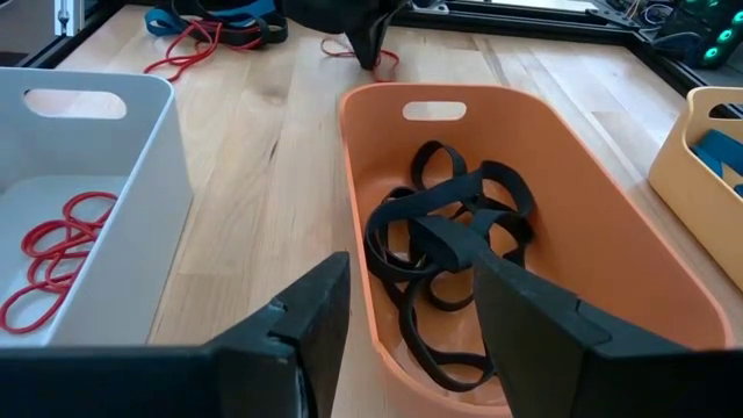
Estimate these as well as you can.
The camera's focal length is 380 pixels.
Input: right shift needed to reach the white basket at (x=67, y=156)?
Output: no
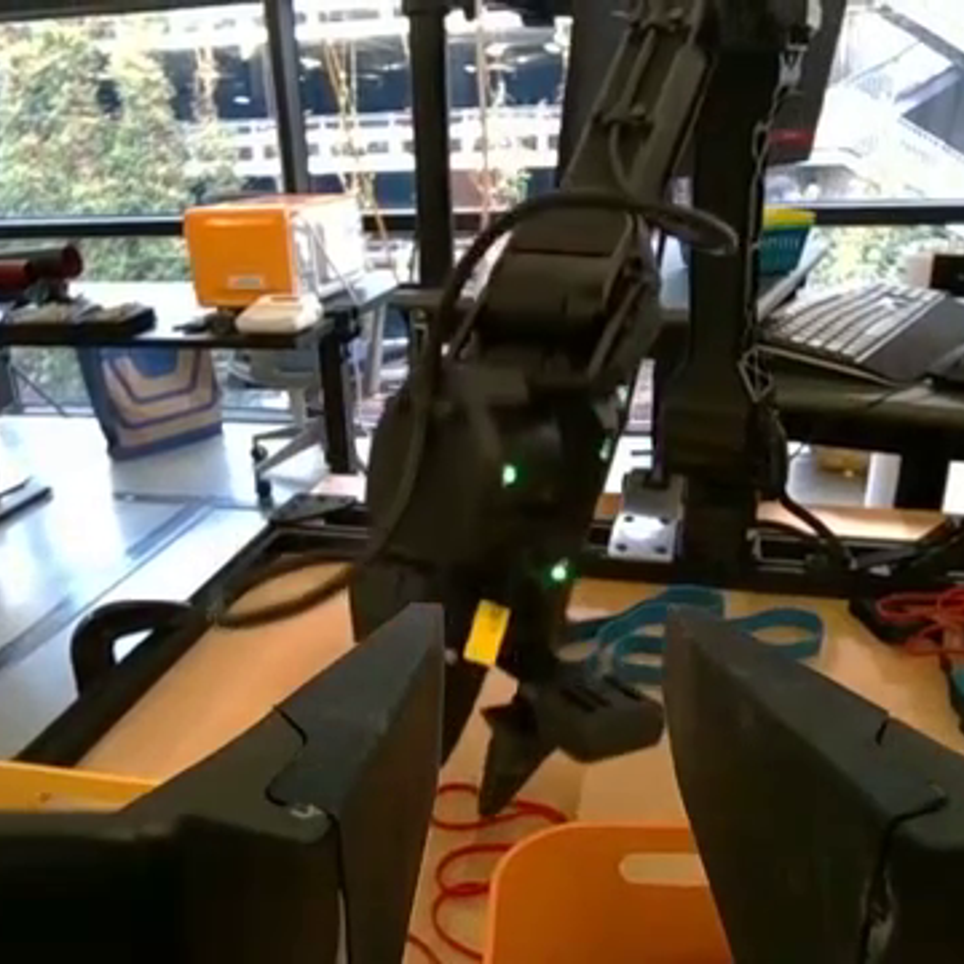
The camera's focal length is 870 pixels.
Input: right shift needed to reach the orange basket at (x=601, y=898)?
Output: yes
